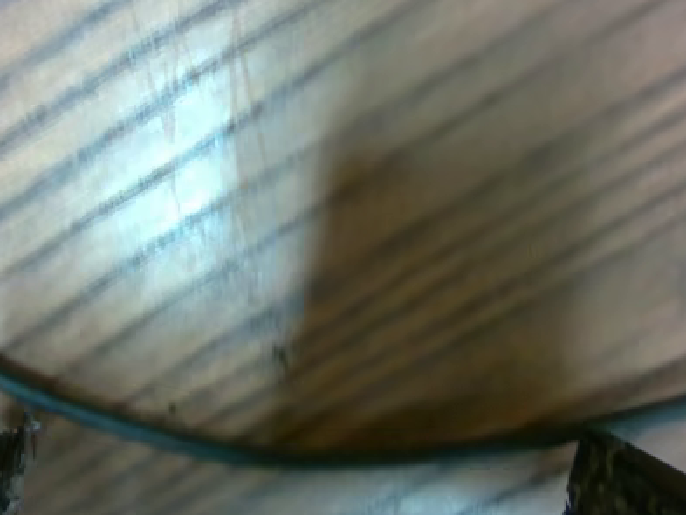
Estimate depth: the spot at (196, 472). Measure in inches.
Answer: 4
How far is the spot at (196, 472) located from the spot at (404, 234) in inches?
Answer: 2
Range to the spot at (451, 28) in inches?
Answer: 4
Looking at this photo, what's the depth of the spot at (535, 140) in inches?
Answer: 4
distance camera the spot at (404, 234)
Measure in inches.
Answer: 4
Could you tell me how far apart the spot at (98, 437) and the spot at (535, 140) really are in inches?
Answer: 4
Find the depth of the spot at (494, 437). Measure in inches.
Answer: 4
Check whether the distance from the camera to the spot at (543, 105) exceeds 2 inches.
Answer: yes
